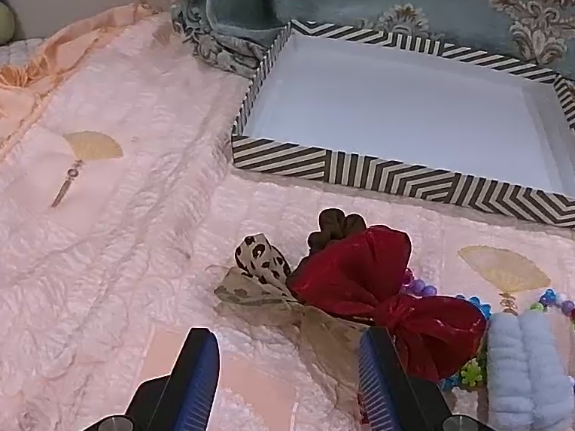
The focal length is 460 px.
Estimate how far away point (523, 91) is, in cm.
48.5
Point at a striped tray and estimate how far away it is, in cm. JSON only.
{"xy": [266, 156], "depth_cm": 36.8}
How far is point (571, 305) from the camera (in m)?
0.286
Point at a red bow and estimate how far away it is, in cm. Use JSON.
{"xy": [354, 278], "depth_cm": 24.0}
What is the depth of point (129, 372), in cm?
24.9
